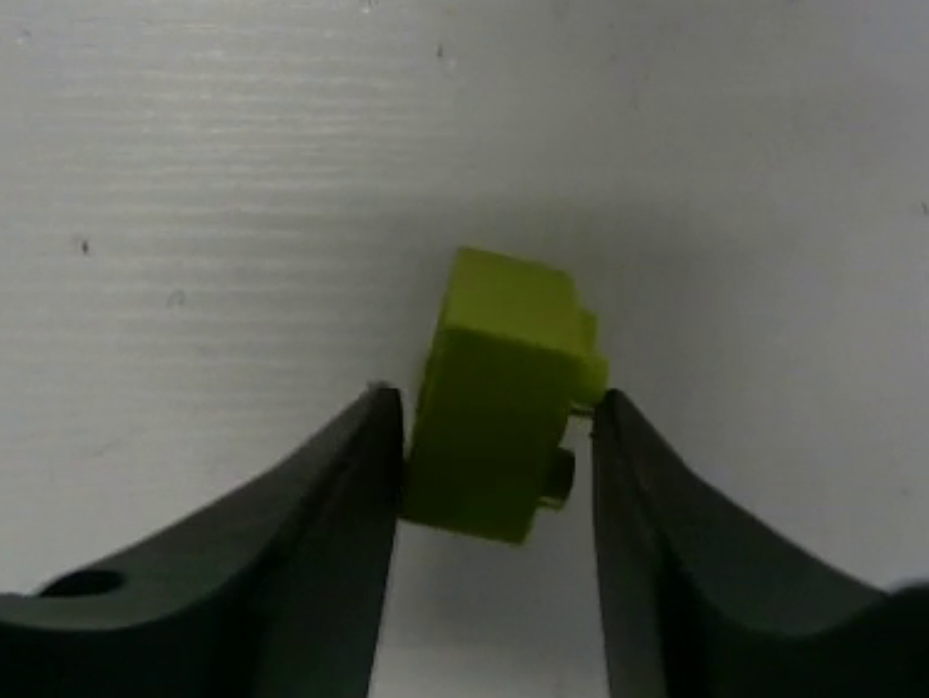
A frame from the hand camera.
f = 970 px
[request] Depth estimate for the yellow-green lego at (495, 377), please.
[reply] Approximately 5.0 inches
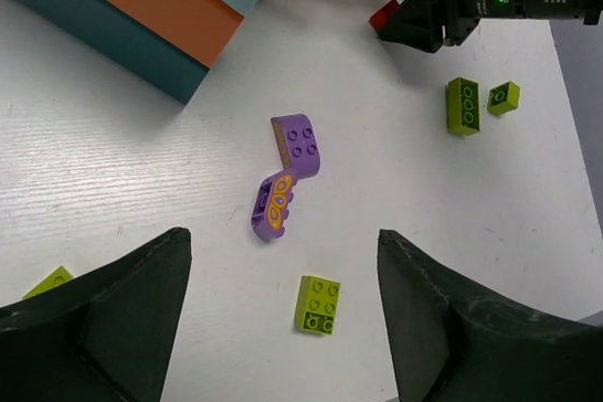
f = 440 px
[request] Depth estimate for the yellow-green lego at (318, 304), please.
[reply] Approximately 15.2 inches
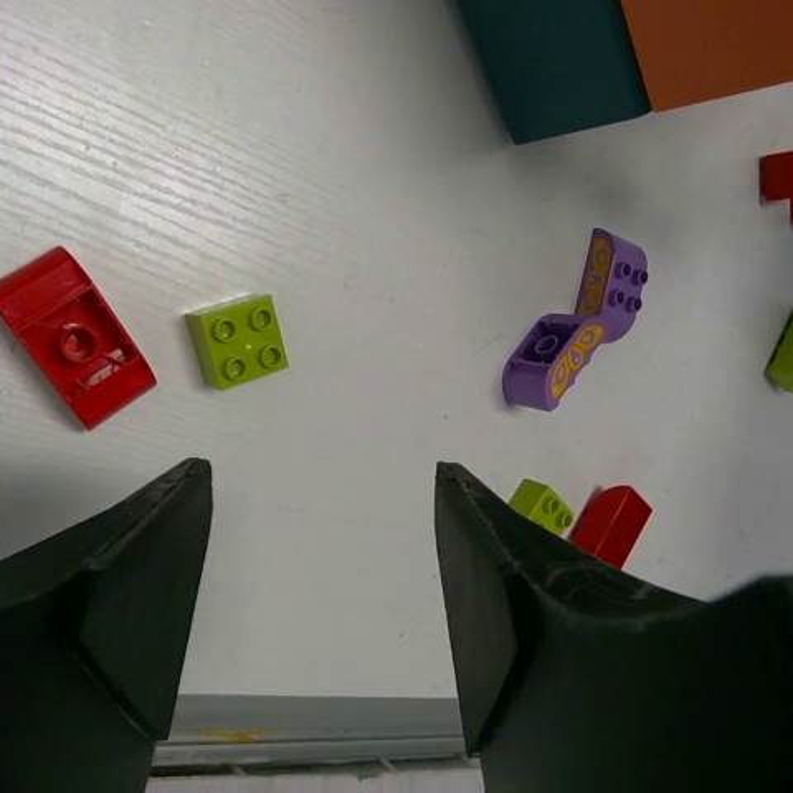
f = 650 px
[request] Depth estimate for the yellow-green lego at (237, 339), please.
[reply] Approximately 10.3 inches
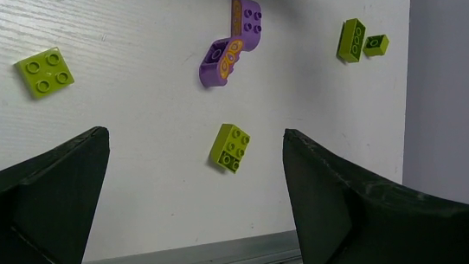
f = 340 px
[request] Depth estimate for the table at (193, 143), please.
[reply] Approximately 14.7 inches
